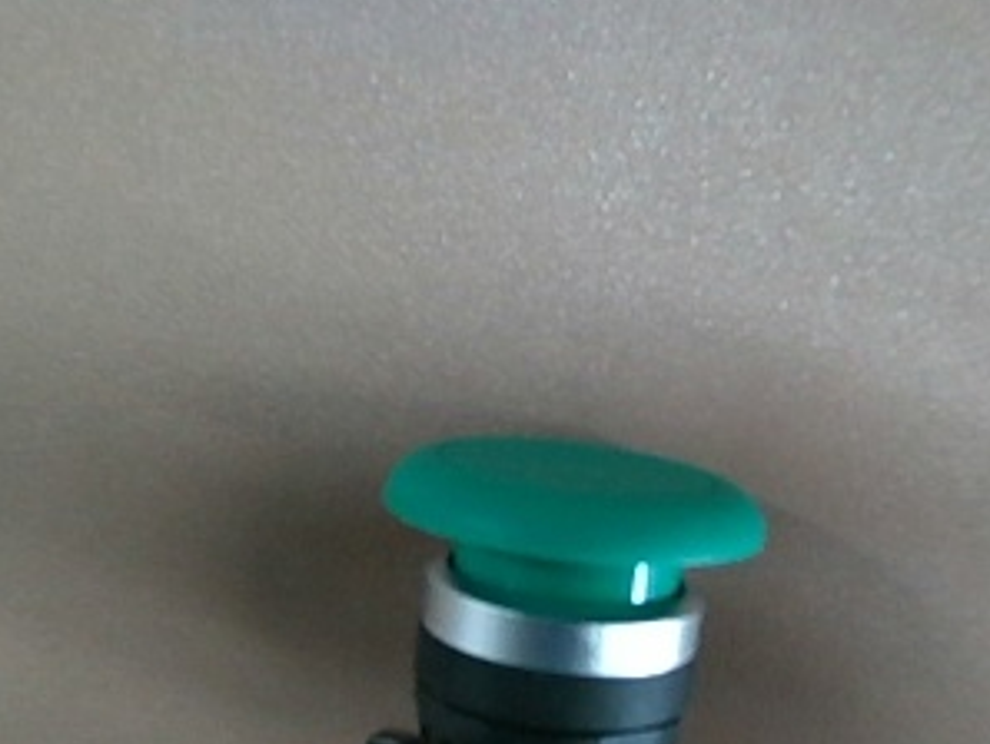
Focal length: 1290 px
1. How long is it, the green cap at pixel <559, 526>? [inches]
Looks like 1.5 inches.
